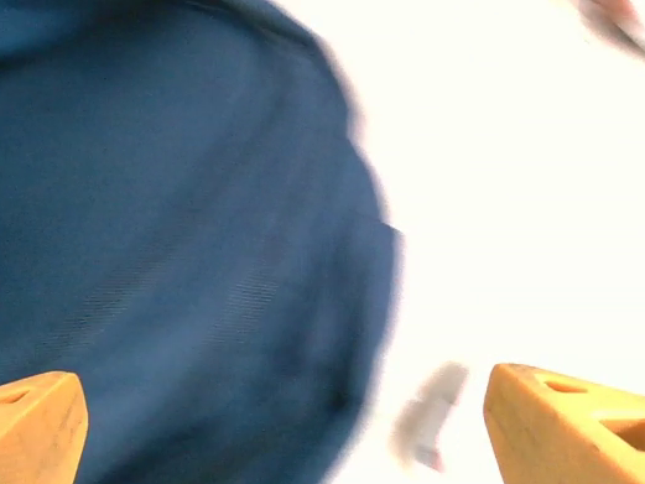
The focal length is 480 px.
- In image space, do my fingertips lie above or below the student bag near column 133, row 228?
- Below
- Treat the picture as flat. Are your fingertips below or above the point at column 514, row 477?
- Above
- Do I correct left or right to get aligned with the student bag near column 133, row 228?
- Left
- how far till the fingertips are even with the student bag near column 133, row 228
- 99 millimeters
